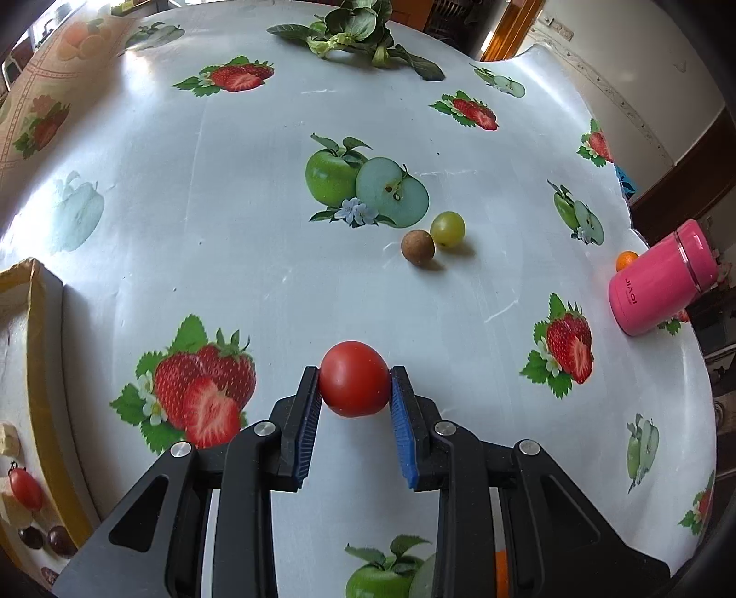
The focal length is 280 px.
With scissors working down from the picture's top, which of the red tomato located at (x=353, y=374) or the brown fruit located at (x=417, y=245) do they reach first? the brown fruit
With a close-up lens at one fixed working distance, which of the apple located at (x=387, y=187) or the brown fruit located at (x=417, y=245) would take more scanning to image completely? the apple
